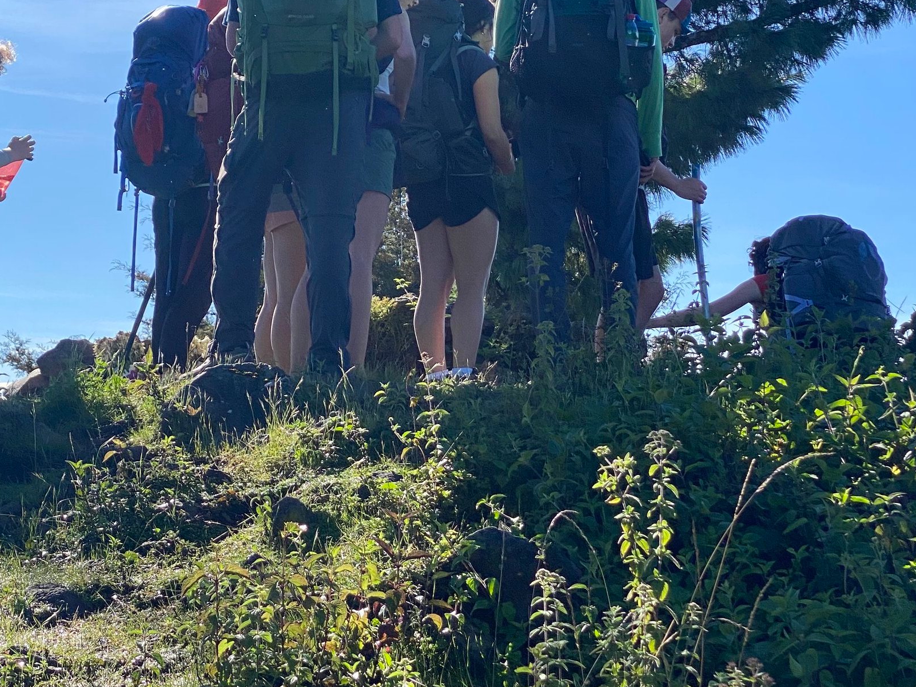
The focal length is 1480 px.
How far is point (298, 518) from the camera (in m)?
4.531
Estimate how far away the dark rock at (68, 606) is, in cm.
434.8
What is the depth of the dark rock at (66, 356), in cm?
862.5
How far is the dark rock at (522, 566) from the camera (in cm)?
384.4
